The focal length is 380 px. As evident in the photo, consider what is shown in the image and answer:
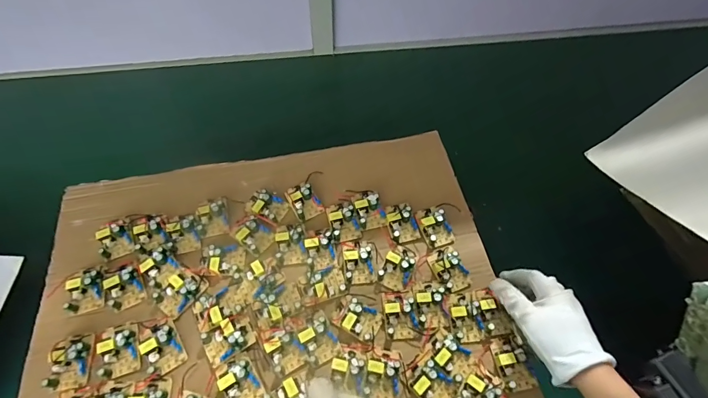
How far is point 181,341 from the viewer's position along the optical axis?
406 millimetres

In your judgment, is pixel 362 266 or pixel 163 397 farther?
pixel 362 266

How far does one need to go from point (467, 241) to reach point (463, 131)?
38.7 centimetres

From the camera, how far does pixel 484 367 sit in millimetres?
394

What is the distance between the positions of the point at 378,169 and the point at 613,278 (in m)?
0.435

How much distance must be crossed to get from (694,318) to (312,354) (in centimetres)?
36.5

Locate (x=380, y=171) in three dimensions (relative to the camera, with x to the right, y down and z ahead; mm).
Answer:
(37, -38, 535)

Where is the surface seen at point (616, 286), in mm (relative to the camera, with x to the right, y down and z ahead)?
(428, 143, 626)

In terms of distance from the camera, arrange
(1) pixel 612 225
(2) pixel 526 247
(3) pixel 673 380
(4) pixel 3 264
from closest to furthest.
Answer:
(3) pixel 673 380
(4) pixel 3 264
(1) pixel 612 225
(2) pixel 526 247

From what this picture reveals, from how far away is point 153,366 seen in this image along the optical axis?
0.384 m

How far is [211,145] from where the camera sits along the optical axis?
141.3 centimetres

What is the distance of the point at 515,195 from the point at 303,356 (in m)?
0.530

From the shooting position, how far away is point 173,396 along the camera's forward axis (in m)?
0.375

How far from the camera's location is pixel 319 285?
421 mm

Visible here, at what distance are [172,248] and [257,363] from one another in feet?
0.549

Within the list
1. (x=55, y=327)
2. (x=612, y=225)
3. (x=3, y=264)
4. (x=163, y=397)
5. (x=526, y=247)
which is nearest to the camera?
(x=163, y=397)

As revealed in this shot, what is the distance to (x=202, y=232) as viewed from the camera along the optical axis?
0.467 meters

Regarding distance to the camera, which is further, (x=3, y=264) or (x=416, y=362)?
(x=3, y=264)

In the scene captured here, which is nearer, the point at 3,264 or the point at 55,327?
the point at 55,327

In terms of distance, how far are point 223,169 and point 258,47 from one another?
1.004 metres

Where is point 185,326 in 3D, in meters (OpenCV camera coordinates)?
(-0.182, 0.138, 0.416)

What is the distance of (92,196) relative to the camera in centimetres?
49.9

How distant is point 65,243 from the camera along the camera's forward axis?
468 mm
